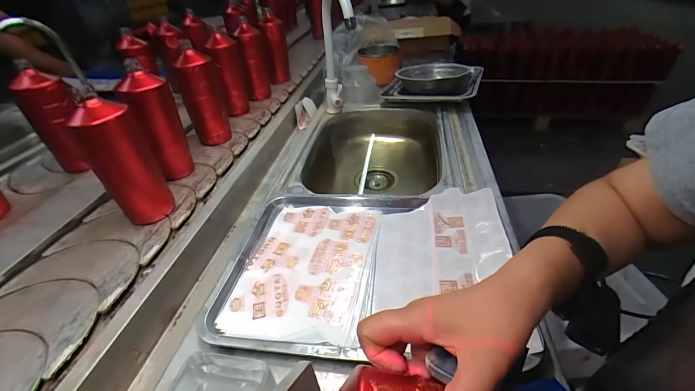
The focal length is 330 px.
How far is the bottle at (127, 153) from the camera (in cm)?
51.1
